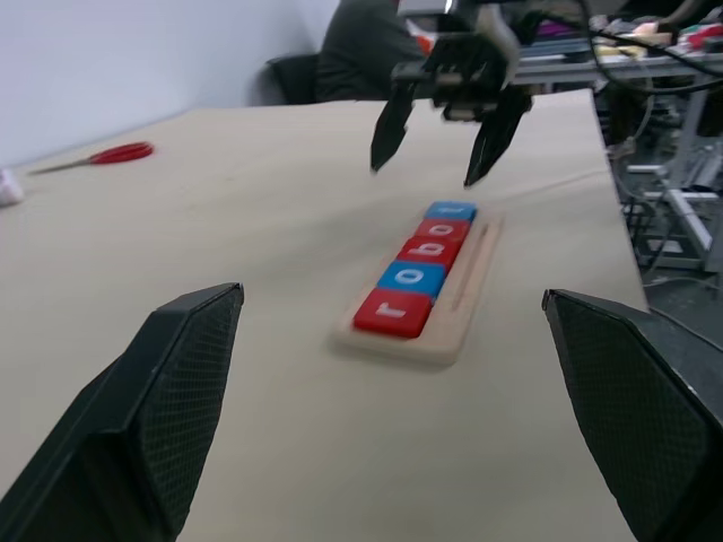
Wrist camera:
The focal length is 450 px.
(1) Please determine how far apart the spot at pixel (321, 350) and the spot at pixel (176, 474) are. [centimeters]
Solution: 14.5
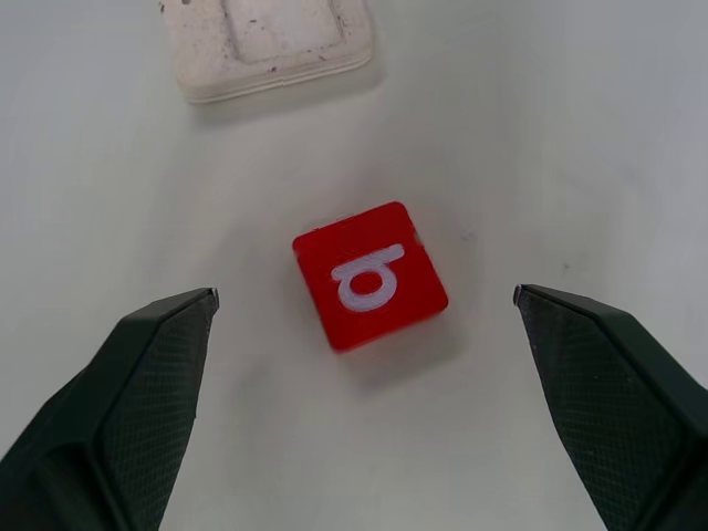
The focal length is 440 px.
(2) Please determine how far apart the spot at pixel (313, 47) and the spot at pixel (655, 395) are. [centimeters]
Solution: 12.4
